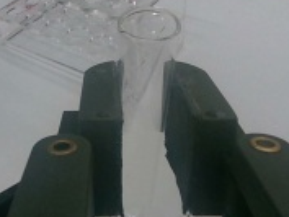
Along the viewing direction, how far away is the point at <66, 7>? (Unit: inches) Somewhere near 10 inches.
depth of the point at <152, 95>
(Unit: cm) About 9 centimeters from the camera.
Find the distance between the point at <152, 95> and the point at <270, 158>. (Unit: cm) My estimate is 3 centimeters.
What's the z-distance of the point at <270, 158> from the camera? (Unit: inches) Roughly 3 inches from the viewpoint.
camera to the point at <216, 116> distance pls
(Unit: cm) About 8 centimeters from the camera.
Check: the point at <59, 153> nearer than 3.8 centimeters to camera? no
